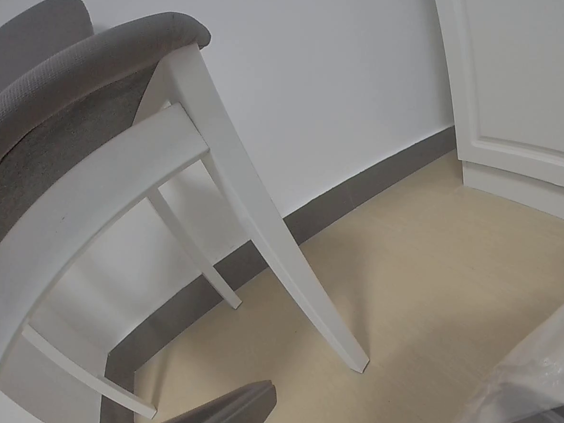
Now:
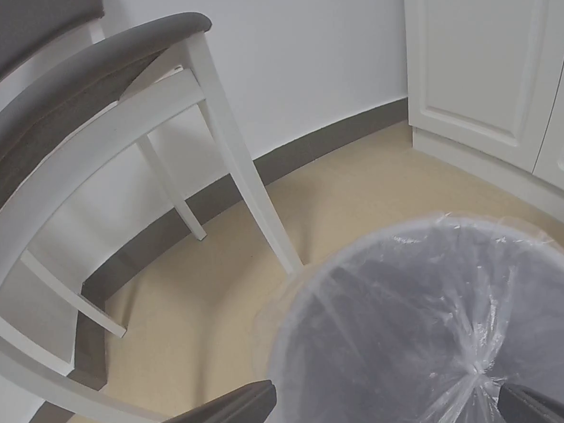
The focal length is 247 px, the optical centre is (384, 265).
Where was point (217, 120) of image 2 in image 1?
[230, 182]
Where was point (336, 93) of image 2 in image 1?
[372, 132]
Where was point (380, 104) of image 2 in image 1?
[421, 139]
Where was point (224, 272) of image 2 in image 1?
[263, 352]
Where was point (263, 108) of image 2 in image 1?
[293, 155]
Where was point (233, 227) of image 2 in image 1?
[271, 293]
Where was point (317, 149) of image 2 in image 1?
[357, 195]
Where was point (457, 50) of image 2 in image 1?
[511, 68]
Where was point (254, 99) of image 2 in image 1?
[282, 146]
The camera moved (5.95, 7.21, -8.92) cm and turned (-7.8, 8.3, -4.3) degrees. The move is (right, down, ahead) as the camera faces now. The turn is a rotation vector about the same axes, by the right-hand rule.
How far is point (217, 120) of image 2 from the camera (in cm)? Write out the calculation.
Match in image 1: (230, 182)
Lens distortion: too large to triangulate
Depth ≈ 21.4 cm
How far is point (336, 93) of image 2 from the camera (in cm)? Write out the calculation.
Match in image 1: (372, 132)
Lens distortion: too large to triangulate
Depth ≈ 67.7 cm
